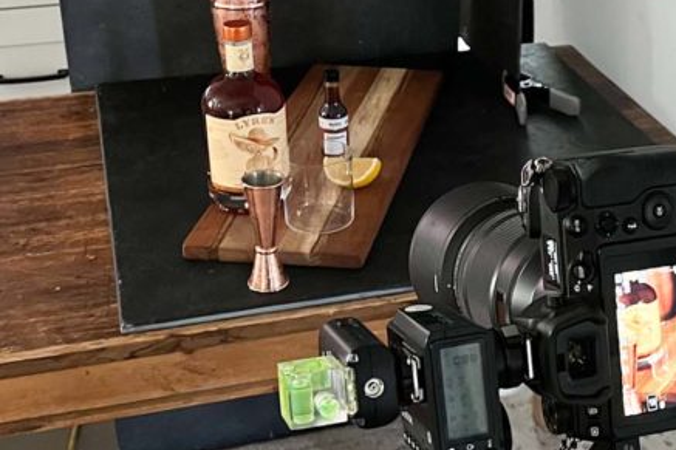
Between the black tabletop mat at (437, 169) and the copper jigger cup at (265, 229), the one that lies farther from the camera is the black tabletop mat.
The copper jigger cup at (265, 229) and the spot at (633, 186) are 2.0 feet apart.
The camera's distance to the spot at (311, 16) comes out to 8.3 feet.
